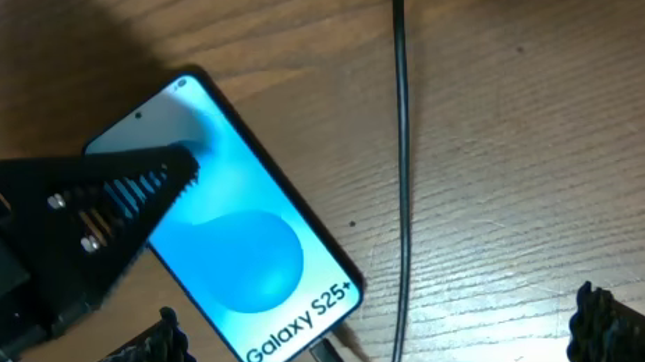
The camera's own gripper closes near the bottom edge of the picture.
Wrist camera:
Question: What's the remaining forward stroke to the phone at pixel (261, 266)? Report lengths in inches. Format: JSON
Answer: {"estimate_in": 5}

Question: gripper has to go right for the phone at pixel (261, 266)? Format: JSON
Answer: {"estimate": false}

